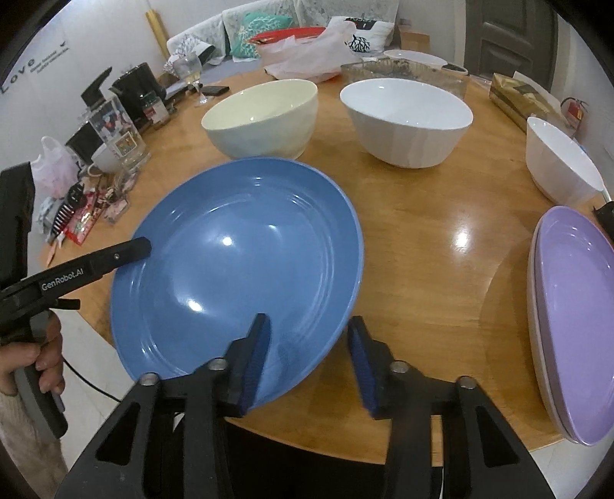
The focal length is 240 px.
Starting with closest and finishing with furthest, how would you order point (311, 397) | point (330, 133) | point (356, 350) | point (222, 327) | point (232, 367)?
point (232, 367)
point (356, 350)
point (311, 397)
point (222, 327)
point (330, 133)

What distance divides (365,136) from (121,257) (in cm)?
22.2

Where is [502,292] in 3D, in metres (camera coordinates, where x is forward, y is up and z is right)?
(0.122, -0.022, 0.138)

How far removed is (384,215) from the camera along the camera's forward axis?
170 millimetres

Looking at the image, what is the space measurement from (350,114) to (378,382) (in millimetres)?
181

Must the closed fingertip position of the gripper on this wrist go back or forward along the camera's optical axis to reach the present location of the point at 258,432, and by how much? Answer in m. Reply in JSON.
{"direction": "back", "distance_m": 0.019}

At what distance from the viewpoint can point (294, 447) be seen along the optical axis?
106 mm

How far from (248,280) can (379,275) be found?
0.290 ft

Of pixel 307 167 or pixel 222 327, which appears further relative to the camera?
pixel 307 167

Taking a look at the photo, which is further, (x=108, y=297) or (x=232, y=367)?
(x=108, y=297)

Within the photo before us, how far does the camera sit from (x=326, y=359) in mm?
128

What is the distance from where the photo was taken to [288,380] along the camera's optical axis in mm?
102

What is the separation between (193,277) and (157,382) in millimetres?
116

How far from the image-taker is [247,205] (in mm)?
190

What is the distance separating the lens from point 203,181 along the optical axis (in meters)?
0.194

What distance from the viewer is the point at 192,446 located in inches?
1.60

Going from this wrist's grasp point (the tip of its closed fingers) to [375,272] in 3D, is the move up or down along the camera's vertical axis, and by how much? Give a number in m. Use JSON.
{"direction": "up", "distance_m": 0.029}

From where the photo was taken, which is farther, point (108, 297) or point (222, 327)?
point (108, 297)

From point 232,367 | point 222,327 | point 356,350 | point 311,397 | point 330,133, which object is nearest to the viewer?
point 232,367

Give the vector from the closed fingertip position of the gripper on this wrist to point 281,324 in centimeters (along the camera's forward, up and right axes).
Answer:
(0.8, -0.1, -1.5)

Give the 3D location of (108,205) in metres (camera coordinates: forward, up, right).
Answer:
(0.269, 0.089, -0.314)

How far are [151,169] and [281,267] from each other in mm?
304

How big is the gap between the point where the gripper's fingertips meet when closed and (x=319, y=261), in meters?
0.043

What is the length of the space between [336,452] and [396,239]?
143mm

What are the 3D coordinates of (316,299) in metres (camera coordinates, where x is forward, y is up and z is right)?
(0.138, -0.023, 0.006)

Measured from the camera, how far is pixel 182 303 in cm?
15.9

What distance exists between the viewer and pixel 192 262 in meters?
0.176
